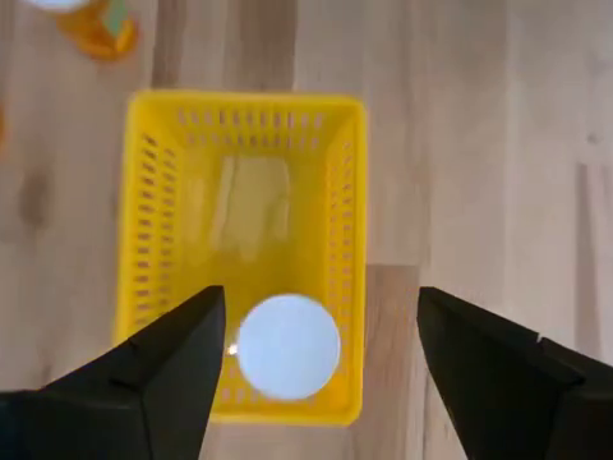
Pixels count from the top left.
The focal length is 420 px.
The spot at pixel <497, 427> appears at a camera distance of 3 in.
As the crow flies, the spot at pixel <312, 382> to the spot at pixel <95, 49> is 9 in.
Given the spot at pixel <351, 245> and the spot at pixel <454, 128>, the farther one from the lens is the spot at pixel <454, 128>.
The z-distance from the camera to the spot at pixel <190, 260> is 10 in.
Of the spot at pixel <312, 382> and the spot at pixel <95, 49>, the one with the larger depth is the spot at pixel <95, 49>.
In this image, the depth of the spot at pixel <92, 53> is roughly 10 in.
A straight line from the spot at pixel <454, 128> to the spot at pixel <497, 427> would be 9 in long.
